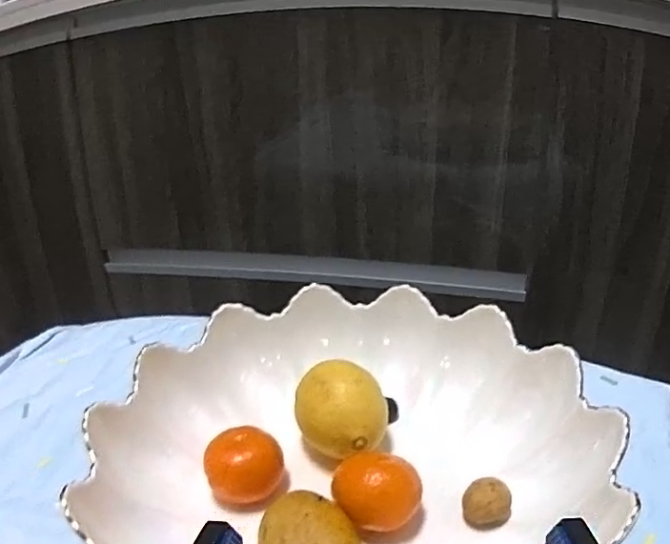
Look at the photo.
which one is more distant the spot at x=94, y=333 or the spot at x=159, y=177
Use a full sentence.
Comparing how far the spot at x=94, y=333 and the spot at x=159, y=177 are from the camera, the farther is the spot at x=159, y=177.
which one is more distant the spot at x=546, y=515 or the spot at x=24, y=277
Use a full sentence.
Comparing how far the spot at x=546, y=515 and the spot at x=24, y=277 are from the camera, the farther is the spot at x=24, y=277.
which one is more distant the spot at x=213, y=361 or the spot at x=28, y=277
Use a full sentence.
Comparing how far the spot at x=213, y=361 and the spot at x=28, y=277 are from the camera, the farther is the spot at x=28, y=277.
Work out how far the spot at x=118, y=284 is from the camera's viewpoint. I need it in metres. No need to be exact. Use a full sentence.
From the viewpoint of this photo, the spot at x=118, y=284 is 0.83 m away.
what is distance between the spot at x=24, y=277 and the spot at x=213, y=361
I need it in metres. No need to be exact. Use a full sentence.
Going straight from the spot at x=24, y=277 to the spot at x=213, y=361 covers 0.67 m.
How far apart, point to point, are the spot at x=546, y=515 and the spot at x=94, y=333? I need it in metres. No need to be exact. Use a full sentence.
The distance separating the spot at x=546, y=515 and the spot at x=94, y=333 is roughly 0.40 m.
